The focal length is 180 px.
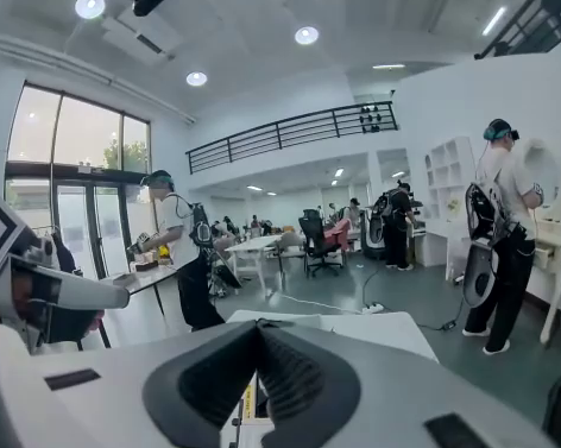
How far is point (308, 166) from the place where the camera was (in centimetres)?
443.0

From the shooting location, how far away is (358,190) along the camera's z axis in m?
4.867

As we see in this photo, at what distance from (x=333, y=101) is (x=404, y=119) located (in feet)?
5.840

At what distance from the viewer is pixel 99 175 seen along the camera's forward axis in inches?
102.69

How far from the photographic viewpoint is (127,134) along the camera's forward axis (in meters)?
3.364

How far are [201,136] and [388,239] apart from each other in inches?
218.52

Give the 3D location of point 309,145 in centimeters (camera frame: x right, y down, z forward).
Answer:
(73.4, -190.3, 419.1)

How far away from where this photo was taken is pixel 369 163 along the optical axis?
3823 mm

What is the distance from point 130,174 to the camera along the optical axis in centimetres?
341.6

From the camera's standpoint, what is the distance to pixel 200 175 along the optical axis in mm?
4975

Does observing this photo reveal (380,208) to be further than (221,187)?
No

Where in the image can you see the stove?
(246, 434)

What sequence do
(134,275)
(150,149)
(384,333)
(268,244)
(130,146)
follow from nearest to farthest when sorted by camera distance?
1. (384,333)
2. (134,275)
3. (268,244)
4. (130,146)
5. (150,149)

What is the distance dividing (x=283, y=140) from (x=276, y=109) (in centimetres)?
90.7

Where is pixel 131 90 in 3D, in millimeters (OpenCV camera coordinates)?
(-3468, -3296, 2843)

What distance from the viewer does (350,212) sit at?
4.080 metres

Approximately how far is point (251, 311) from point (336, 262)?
2.832 meters

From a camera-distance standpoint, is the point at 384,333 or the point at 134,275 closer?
the point at 384,333
